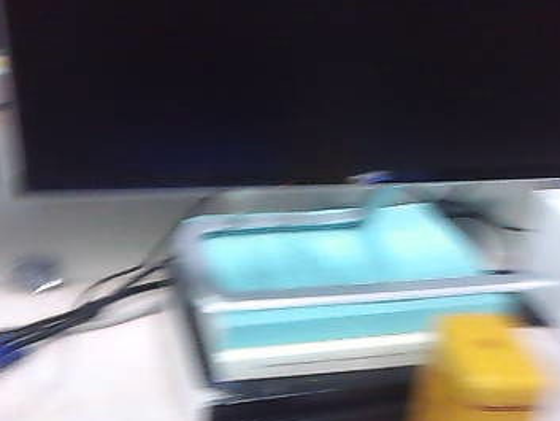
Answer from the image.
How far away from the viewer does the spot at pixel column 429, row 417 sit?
Approx. 0.51 metres.
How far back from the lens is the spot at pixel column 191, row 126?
Approx. 0.53 metres.
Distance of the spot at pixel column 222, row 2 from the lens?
Approx. 0.49 metres.
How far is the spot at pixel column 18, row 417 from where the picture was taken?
Approx. 0.57 metres.
